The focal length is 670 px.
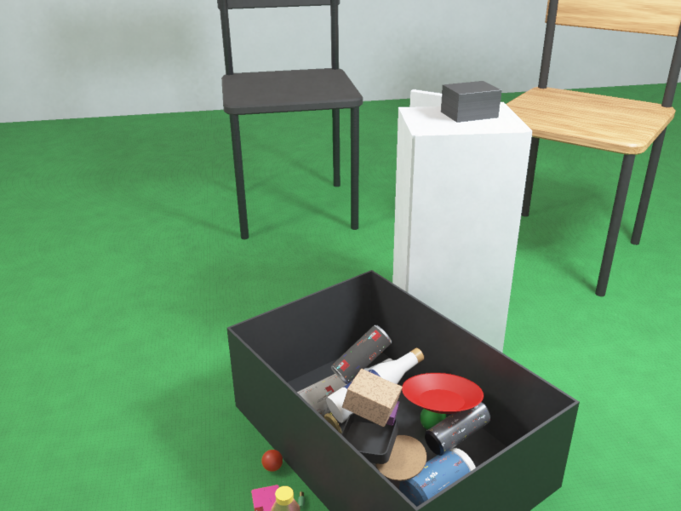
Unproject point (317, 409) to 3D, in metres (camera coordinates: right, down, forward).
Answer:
(-0.049, 0.332, 1.443)

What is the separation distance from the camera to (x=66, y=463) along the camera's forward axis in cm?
138.8

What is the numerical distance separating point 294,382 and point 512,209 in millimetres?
650

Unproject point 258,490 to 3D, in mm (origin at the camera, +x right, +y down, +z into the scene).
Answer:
(-163, 464, 1321)

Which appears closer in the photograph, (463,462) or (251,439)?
(463,462)

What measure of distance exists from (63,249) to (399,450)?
1.444m

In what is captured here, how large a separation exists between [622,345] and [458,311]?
463 mm

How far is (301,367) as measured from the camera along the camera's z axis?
1.613m

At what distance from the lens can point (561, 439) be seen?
123.0 centimetres

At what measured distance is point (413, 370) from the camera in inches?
63.52

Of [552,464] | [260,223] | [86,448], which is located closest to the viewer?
[552,464]

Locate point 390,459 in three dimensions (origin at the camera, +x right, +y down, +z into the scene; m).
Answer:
(0.094, 0.387, 1.265)

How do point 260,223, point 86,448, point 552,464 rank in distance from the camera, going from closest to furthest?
point 552,464, point 86,448, point 260,223

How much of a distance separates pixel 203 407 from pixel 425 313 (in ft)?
1.806

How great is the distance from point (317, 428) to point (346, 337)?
0.478 meters

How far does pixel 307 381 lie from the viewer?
1603 millimetres

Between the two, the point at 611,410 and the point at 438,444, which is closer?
the point at 438,444

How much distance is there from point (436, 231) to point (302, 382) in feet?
1.583

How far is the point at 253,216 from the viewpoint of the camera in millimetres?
2410

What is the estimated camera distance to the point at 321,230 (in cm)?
231.0

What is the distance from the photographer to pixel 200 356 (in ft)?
5.575

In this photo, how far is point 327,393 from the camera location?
1.462m
